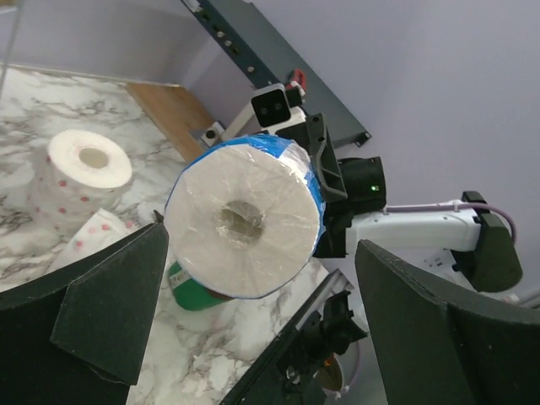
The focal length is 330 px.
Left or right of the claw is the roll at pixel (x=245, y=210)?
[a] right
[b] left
b

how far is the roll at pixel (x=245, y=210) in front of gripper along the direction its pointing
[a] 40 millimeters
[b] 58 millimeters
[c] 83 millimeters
b

